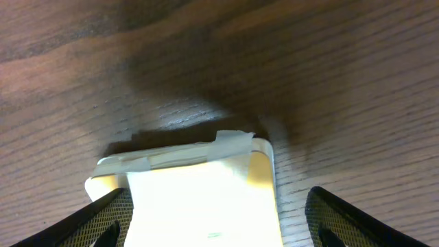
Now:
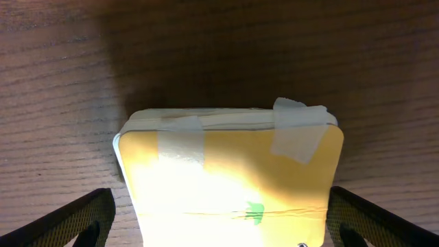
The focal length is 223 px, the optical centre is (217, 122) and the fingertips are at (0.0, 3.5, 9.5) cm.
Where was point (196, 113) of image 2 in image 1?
[149, 154]
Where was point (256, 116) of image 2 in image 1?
[195, 151]
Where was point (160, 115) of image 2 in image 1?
[120, 159]
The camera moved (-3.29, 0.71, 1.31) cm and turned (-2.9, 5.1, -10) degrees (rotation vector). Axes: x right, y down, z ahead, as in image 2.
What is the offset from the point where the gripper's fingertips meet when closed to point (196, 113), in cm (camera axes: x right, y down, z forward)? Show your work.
Same point in image 1: (149, 154)
Lens distortion: small
Corrected for the turn = (149, 154) rotated by (2.9, -5.1, 10) degrees = (123, 129)
Disparity in x = 123 - 196 = -73 px
Pixels from centre = 123 - 217 = -94 px
Depth = (focal length * move right - pixels from centre * move ahead) / disparity = (223 * (-3.29) - (-94) * 1.31) / (-73) = (-733.67 - (-123.14)) / (-73) = -610.53 / (-73) = 8.4 cm
Right of the camera = (x - centre x) * depth / focal length = (196 - 217) * 8.4 / 223 = -0.8 cm
Down from the camera = (y - centre y) * depth / focal length = (113 - 122) * 8.4 / 223 = -0.3 cm
From the fingertips = (right, down, depth) - fingertips = (-0.8, -0.3, 8.4) - (0.0, 3.5, 9.5) = (-0.8, -3.8, -1.1) cm
Would closing now pinch that exact spot? no
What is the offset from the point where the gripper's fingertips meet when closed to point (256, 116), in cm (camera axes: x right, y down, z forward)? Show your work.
Same point in image 1: (195, 151)
Lens distortion: small
Corrected for the turn = (195, 151) rotated by (2.9, -5.1, 10) degrees = (171, 134)
Disparity in x = 171 - 256 = -85 px
Pixels from centre = 171 - 217 = -46 px
Depth = (focal length * move right - pixels from centre * move ahead) / disparity = (223 * (-3.29) - (-46) * 1.31) / (-85) = (-733.67 - (-60.26)) / (-85) = -673.41 / (-85) = 7.9 cm
Right of the camera = (x - centre x) * depth / focal length = (256 - 217) * 7.9 / 223 = 1.4 cm
Down from the camera = (y - centre y) * depth / focal length = (116 - 122) * 7.9 / 223 = -0.2 cm
From the fingertips = (right, down, depth) - fingertips = (1.4, -0.2, 7.9) - (0.0, 3.5, 9.5) = (1.4, -3.7, -1.6) cm
Would closing now pinch that exact spot? no
